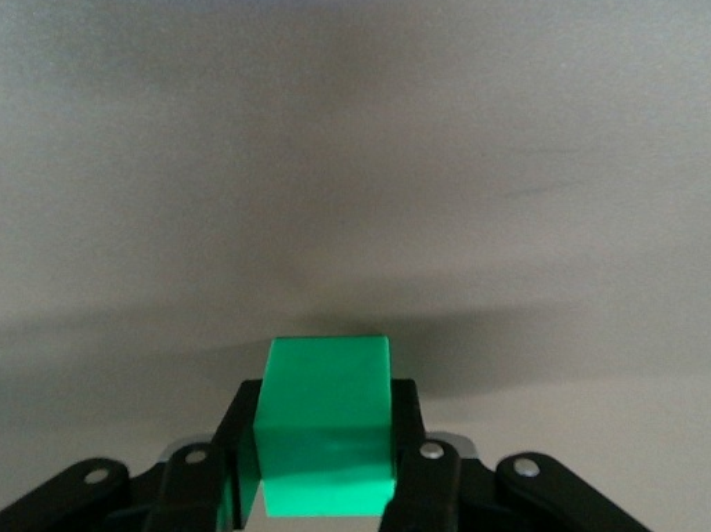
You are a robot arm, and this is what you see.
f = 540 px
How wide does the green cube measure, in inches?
1.3
